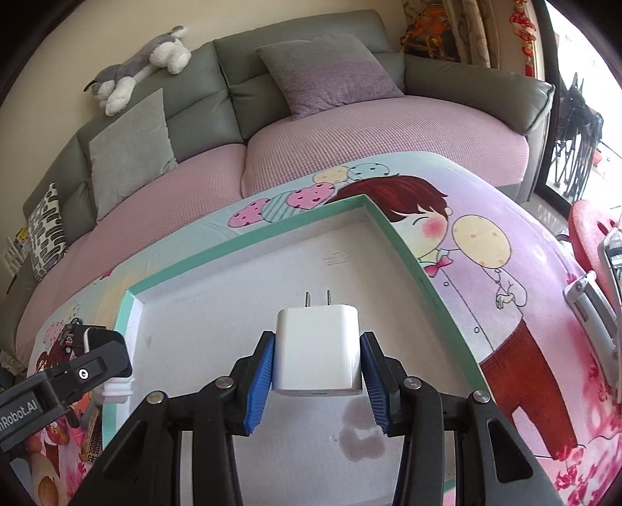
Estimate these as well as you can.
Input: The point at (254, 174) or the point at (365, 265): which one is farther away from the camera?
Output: the point at (254, 174)
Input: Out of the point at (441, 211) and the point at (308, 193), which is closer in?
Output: the point at (441, 211)
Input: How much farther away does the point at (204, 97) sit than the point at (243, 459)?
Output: 557 mm
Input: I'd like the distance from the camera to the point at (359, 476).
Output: 102 mm
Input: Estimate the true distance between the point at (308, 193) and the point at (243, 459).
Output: 289 mm
